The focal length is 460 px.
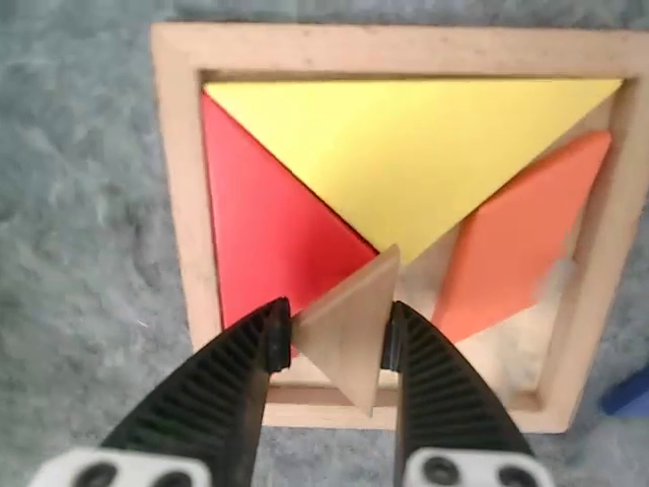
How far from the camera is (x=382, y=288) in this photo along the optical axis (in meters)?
0.110

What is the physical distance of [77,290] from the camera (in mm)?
143

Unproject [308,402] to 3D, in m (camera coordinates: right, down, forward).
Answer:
(-0.008, 0.052, 0.150)

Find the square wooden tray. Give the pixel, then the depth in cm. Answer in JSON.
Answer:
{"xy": [177, 152], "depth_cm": 11.5}

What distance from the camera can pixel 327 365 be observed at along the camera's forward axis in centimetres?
11.4

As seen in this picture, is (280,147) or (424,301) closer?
(280,147)

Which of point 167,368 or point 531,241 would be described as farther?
point 167,368

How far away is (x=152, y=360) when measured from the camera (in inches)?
6.09

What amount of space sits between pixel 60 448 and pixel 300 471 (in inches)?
3.59

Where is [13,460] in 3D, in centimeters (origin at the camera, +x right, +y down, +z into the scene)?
(-12.4, 8.4, 17.6)

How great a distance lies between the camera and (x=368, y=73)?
10.7cm

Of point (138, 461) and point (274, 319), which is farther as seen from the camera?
point (274, 319)

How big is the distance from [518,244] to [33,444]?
18.7 cm

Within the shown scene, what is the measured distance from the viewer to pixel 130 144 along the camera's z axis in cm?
12.4

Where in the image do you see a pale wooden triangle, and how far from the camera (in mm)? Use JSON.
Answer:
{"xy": [350, 336], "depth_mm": 112}

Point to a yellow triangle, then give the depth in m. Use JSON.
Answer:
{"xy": [406, 142], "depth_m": 0.113}

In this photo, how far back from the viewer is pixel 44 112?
12.1cm

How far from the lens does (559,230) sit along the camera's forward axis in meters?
0.125

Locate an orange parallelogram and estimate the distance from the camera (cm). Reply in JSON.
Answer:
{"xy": [517, 238], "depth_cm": 12.5}

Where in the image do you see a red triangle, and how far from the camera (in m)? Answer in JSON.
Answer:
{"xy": [259, 249], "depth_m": 0.128}

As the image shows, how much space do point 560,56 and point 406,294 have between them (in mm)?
75

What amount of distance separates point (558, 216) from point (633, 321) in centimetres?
5.3
